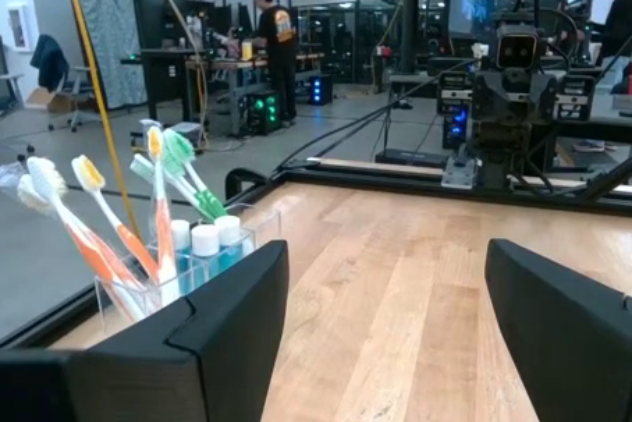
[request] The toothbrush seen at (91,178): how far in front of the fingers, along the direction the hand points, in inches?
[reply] 9.1
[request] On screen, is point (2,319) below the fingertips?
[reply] yes
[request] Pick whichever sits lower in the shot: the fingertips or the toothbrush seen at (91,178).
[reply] the fingertips
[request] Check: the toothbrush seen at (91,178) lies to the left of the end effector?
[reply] yes
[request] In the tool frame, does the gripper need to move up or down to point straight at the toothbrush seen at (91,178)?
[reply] down
